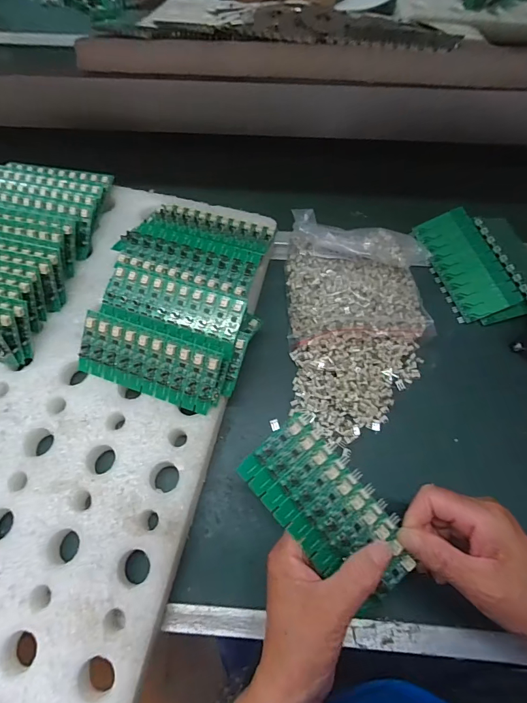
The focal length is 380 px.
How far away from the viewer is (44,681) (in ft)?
0.921

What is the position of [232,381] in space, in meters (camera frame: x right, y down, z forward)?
(-0.030, 0.028, 0.370)

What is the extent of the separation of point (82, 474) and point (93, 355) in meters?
0.109

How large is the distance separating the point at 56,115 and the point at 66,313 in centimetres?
37.5

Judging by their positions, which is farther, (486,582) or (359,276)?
(359,276)

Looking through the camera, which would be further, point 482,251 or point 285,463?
point 482,251

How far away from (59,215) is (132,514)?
0.317 meters

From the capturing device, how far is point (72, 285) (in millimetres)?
421

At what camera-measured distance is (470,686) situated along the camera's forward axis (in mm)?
415

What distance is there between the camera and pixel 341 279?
0.423 m

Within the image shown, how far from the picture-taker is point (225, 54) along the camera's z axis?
1.536ft

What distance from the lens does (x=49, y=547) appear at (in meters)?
0.317

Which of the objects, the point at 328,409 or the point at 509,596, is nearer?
the point at 509,596

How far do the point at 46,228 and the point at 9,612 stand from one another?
1.129 feet

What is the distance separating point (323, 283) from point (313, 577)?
281 millimetres

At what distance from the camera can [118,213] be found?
0.460 metres

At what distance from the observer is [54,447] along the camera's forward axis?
34.9 cm

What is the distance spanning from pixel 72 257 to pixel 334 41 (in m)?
0.384

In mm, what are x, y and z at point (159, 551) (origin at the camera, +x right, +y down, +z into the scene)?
(-84, 160, 315)

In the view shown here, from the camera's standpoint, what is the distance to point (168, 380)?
361mm

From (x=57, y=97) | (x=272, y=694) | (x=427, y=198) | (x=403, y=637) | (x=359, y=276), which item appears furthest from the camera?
(x=427, y=198)

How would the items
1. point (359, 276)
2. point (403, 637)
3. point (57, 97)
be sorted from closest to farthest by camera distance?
point (403, 637) < point (359, 276) < point (57, 97)

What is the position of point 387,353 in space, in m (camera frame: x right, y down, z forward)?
(0.134, 0.001, 0.421)
